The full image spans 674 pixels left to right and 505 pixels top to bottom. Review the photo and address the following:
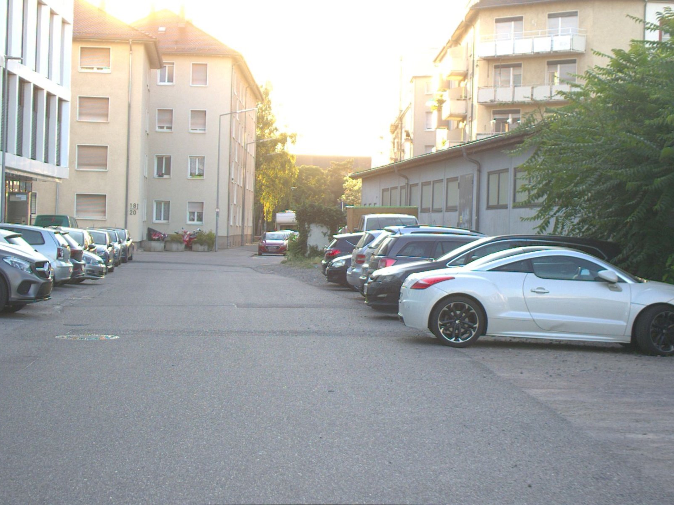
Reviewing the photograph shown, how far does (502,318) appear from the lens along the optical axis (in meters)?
18.6

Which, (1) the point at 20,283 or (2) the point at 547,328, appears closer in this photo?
(2) the point at 547,328

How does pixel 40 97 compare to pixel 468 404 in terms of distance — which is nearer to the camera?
pixel 468 404

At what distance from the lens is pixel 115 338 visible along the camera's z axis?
61.8ft

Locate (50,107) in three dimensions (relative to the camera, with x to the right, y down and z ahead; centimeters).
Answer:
(-1158, -582, 5810)

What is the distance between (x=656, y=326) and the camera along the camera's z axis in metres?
18.5

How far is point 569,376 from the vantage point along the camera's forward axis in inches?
587

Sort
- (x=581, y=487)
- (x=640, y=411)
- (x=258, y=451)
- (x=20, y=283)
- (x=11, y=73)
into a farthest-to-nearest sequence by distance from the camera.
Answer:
(x=11, y=73) → (x=20, y=283) → (x=640, y=411) → (x=258, y=451) → (x=581, y=487)

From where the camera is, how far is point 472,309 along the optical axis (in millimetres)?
18745

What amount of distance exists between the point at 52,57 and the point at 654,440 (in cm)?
5062

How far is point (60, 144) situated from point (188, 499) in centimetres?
5389

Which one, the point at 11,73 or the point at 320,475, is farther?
the point at 11,73

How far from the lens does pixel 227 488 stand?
328 inches

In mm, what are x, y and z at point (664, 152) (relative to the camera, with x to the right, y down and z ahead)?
(4798, -1467, 21256)

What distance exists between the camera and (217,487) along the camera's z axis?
835 centimetres

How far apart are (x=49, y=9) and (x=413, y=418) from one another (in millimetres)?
47199

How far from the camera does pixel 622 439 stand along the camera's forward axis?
10.4 m

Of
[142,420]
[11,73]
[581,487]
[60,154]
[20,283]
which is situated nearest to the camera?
[581,487]

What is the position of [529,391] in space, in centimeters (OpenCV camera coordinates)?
(180, 128, 1349)

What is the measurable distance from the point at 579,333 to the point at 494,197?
2190 cm

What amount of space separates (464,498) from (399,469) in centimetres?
92

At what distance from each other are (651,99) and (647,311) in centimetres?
490

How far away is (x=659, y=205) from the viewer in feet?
70.3
